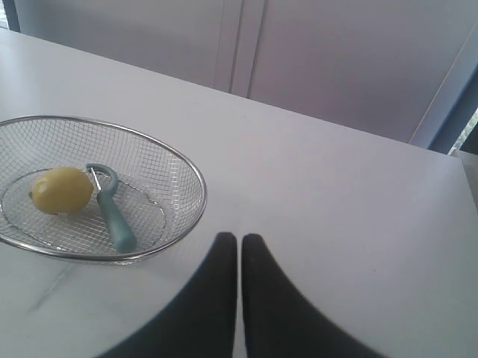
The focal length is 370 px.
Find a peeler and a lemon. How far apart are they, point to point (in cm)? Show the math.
Peeler: at (125, 242), depth ≈ 41.3 cm
Lemon: at (63, 189), depth ≈ 43.0 cm
Offset across the image ≈ 9.5 cm
Depth offset = 43.0 − 41.3 = 1.7 cm
Distance = √(offset across the image² + depth offset²) = √(9.5² + 1.7²) = 9.7 cm
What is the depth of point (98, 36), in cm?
125.4
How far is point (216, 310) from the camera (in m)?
0.075
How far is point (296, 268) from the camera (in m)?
0.458
